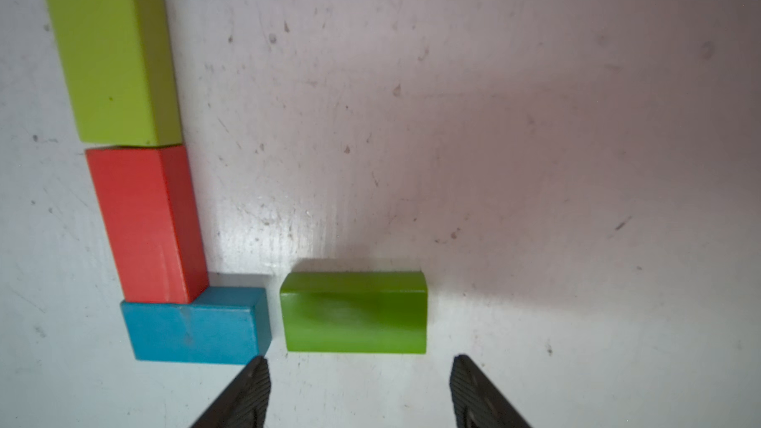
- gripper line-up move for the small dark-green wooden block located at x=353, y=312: 6 mm to the left, then 2 mm up
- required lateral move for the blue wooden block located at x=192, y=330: Left
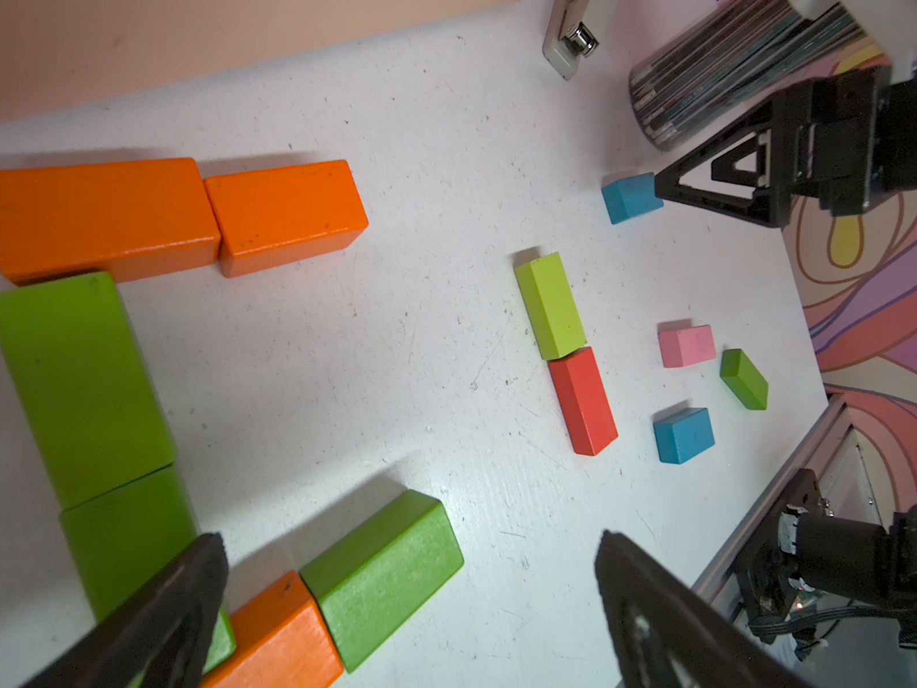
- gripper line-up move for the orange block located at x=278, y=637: 42 mm to the left, then 51 mm down
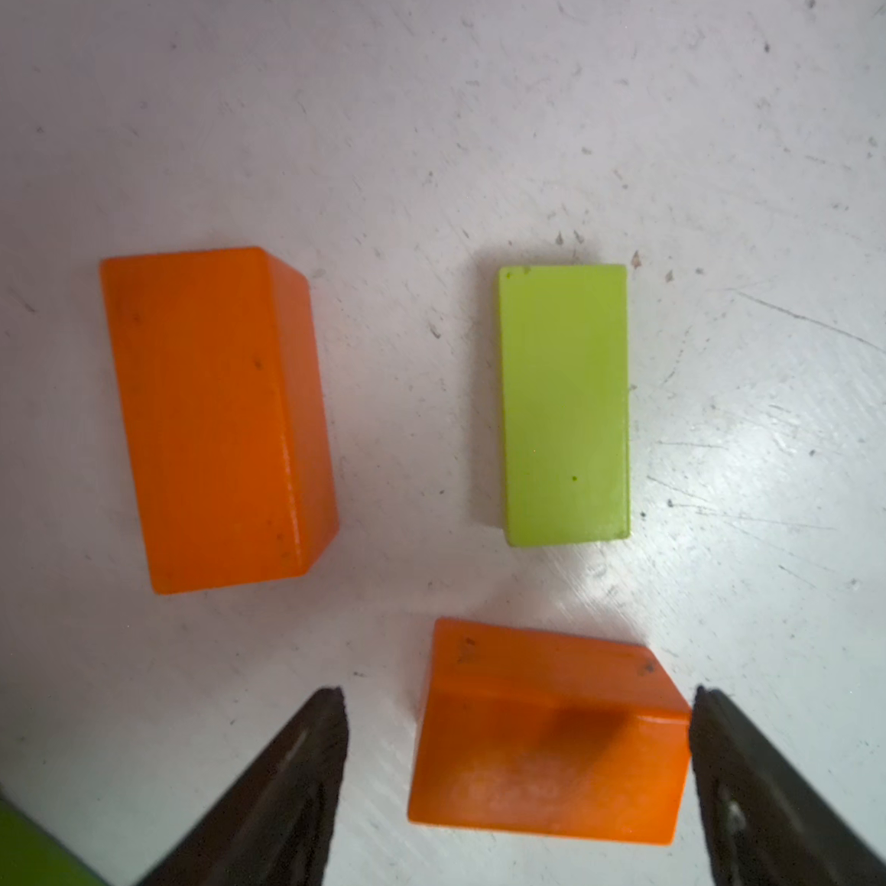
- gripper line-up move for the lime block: 12 mm to the right, then 40 mm up
